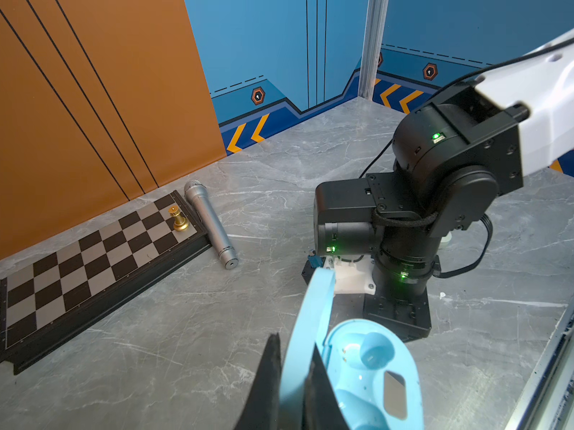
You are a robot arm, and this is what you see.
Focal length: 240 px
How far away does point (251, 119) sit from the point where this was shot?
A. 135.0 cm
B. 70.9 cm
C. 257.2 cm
B.
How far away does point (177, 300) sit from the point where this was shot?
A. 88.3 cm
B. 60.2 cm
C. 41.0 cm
C.
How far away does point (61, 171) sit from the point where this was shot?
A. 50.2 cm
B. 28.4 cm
A.
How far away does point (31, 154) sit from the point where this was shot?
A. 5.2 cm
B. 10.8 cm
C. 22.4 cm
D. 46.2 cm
D.
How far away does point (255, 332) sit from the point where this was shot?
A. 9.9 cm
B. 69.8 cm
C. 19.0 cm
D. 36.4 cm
D.
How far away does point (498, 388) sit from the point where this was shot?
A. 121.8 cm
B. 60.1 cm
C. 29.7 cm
C.
